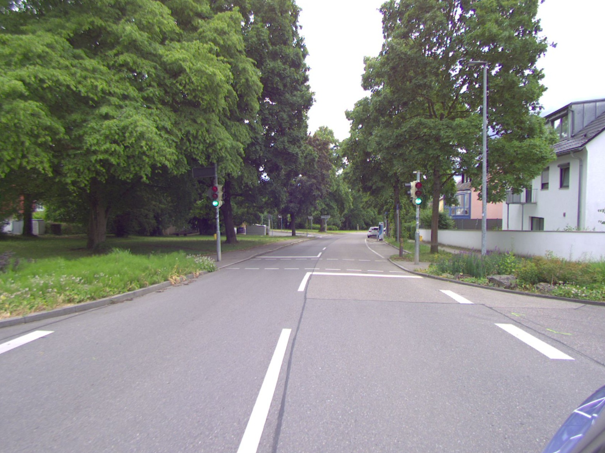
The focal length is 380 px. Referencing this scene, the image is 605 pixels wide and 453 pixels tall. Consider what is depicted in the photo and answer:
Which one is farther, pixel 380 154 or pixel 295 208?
pixel 295 208

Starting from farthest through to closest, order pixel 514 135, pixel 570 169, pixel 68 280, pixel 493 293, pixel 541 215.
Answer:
pixel 541 215 > pixel 570 169 > pixel 514 135 > pixel 493 293 > pixel 68 280

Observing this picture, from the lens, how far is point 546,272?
8858 mm

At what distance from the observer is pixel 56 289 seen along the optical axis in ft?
20.3

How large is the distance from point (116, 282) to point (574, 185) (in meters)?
23.3

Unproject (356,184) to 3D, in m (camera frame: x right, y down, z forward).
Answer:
(4.49, -3.39, 32.39)

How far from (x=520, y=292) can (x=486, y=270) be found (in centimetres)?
171

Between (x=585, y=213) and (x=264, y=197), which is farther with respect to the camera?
(x=264, y=197)

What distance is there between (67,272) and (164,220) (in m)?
33.8

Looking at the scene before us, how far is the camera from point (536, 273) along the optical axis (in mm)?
8858

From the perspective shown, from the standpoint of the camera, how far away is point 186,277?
32.4 feet

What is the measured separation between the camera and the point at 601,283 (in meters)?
7.98

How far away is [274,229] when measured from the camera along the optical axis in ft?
228

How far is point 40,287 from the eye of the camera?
20.1 ft

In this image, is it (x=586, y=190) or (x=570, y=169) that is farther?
(x=570, y=169)

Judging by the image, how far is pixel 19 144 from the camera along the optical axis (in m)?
9.30

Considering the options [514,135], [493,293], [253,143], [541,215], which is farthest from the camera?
[541,215]

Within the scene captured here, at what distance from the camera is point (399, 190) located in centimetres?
3255

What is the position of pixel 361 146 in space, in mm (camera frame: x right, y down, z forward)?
(4714, -6224, 30797)

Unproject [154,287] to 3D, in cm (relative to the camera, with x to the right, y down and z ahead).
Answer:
(-322, 126, 809)

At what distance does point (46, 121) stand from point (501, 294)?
11.7 meters

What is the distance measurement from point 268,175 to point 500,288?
19.5 meters

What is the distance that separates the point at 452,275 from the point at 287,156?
496 inches
